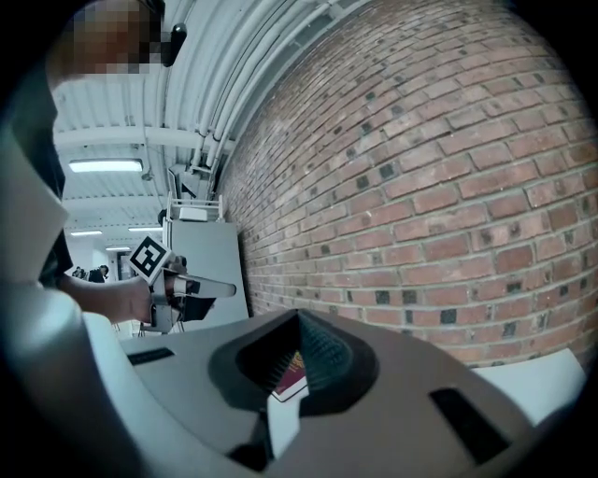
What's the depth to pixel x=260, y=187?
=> 91.9 cm
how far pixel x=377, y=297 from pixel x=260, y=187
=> 91.6 cm
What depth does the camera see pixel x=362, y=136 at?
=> 38.7 cm
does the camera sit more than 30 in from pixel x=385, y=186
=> no
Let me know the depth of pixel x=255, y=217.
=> 97.5 cm
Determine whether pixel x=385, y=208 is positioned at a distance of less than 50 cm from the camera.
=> yes
